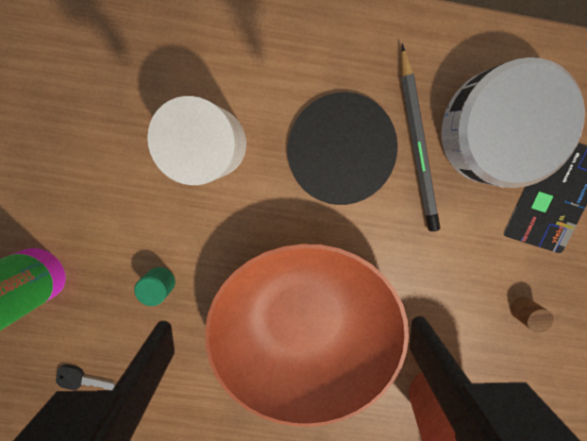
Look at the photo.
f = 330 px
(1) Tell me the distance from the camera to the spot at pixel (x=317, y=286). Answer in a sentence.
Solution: The photo places the spot at pixel (x=317, y=286) at a depth of 27.7 centimetres.
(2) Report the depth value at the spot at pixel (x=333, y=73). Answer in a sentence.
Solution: The camera is separated from the spot at pixel (x=333, y=73) by 24.4 centimetres.
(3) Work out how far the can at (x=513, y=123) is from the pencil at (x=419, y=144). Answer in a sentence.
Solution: The segment joining the can at (x=513, y=123) and the pencil at (x=419, y=144) has a length of 6.0 centimetres.
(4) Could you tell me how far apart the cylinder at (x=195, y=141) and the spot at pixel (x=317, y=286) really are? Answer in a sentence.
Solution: The distance separating the cylinder at (x=195, y=141) and the spot at pixel (x=317, y=286) is roughly 15.2 centimetres.
